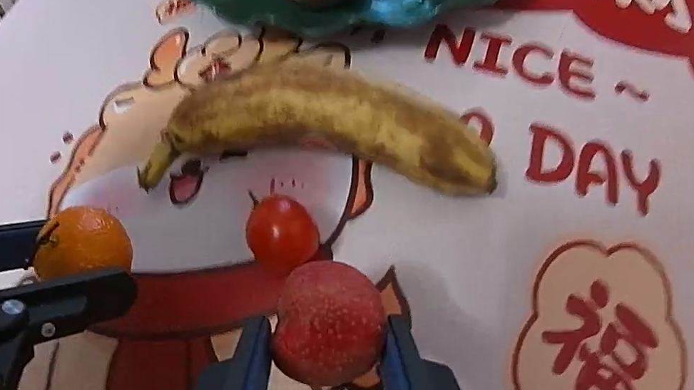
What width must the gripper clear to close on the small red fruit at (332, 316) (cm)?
2.7 cm
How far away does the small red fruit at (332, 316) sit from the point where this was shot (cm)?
10.5 cm
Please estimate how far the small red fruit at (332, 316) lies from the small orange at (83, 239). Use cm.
9.2 cm
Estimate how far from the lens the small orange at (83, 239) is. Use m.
0.134 m
